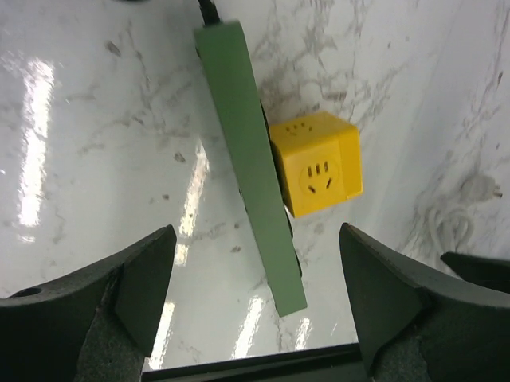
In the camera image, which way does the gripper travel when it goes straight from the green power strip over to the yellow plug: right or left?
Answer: right
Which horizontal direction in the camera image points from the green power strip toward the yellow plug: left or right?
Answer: right
